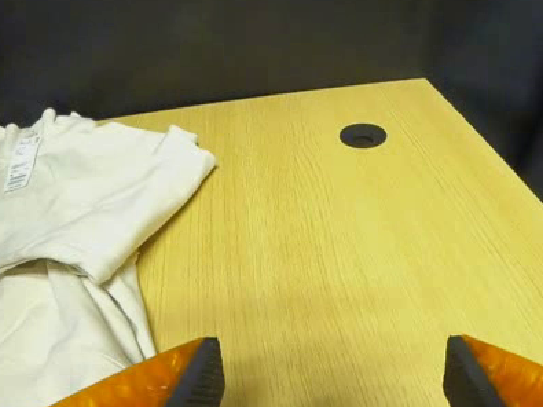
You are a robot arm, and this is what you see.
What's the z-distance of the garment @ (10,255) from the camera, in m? 0.34 metres
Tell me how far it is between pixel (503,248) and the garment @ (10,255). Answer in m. 0.42 metres
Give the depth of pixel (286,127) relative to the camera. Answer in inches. 21 inches
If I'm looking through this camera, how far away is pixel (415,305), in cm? 31 centimetres
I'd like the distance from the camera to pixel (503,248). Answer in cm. 33 centimetres
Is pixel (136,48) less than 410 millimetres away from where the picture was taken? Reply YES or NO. NO
